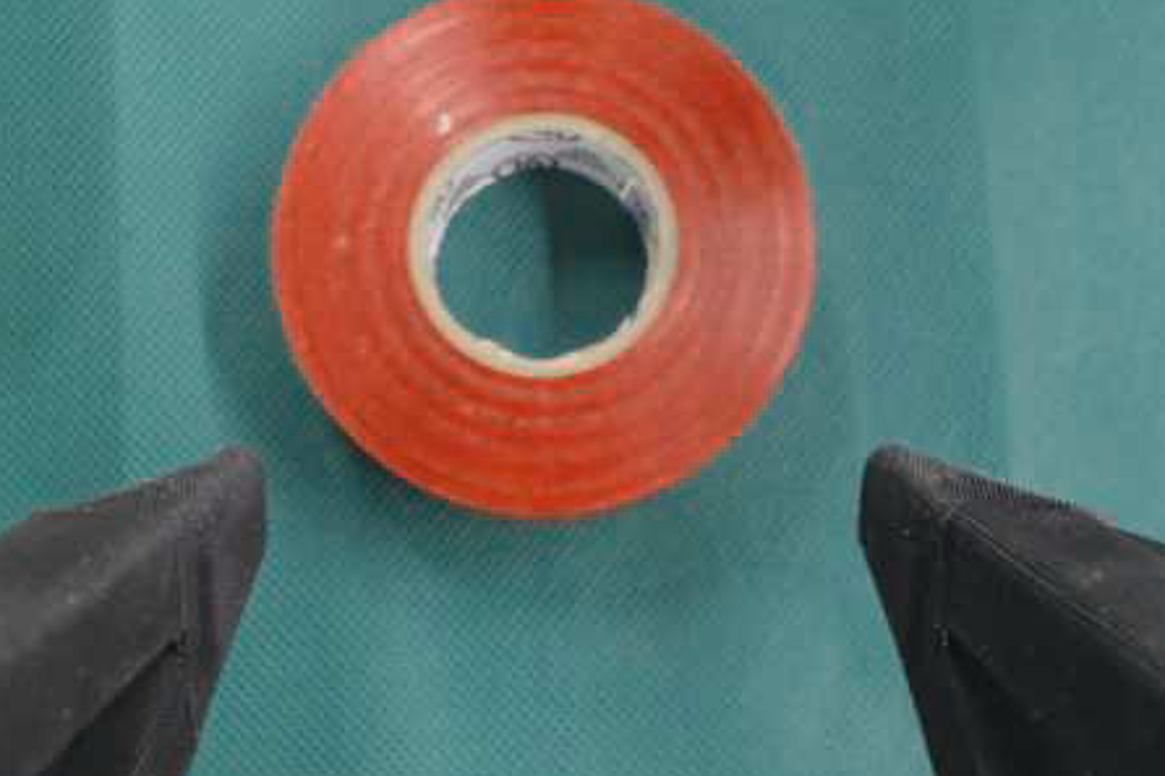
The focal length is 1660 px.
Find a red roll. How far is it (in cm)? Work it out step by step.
Location: (732, 309)
Edges: (272, 250), (813, 250)
Size in the image = 813 - 272 = 541 px
Real size ≈ 7.4 cm
Depth = focal length * real size / size in the image = 1660 * 7.4 / 541 = 22.7 cm
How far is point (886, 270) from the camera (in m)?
0.245
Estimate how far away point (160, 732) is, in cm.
14.2
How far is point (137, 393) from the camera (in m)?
0.241
